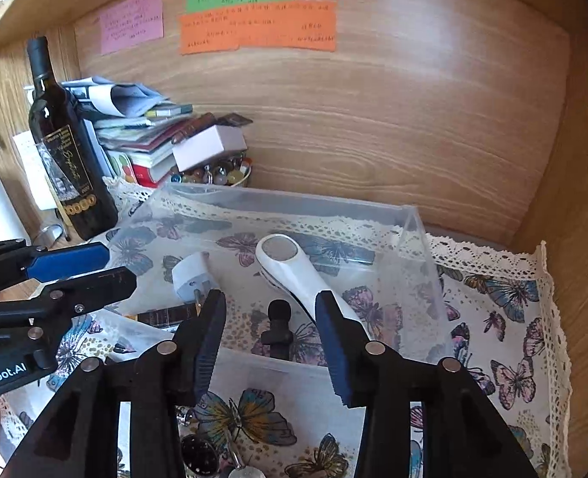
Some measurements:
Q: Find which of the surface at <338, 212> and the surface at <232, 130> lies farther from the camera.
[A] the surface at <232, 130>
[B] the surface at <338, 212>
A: [A] the surface at <232, 130>
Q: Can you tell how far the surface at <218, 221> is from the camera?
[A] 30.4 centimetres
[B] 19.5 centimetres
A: [A] 30.4 centimetres
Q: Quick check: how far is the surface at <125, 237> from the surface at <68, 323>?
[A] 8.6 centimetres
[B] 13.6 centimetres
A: [B] 13.6 centimetres
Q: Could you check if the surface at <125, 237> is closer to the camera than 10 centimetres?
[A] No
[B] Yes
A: [A] No
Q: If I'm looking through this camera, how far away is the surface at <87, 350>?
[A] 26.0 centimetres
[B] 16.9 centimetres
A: [B] 16.9 centimetres
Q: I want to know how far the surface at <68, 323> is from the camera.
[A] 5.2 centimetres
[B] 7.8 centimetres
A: [B] 7.8 centimetres
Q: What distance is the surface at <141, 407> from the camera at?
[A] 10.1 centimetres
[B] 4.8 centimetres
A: [B] 4.8 centimetres
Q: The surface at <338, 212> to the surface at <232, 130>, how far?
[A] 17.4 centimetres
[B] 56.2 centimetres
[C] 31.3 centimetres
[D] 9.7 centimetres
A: [A] 17.4 centimetres
